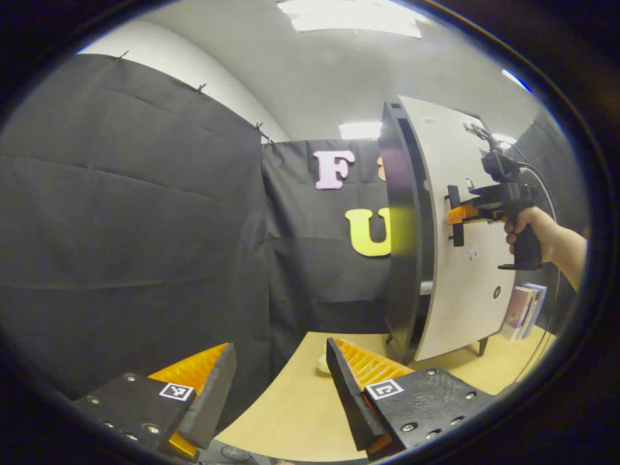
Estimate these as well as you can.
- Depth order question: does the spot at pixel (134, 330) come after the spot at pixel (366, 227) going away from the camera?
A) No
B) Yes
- A)
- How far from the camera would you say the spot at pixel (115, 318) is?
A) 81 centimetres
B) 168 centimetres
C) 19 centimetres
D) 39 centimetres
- D)
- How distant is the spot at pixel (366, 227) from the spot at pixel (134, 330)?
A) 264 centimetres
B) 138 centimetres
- B)
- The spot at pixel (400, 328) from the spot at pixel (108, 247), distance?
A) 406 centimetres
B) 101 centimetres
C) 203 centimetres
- B)
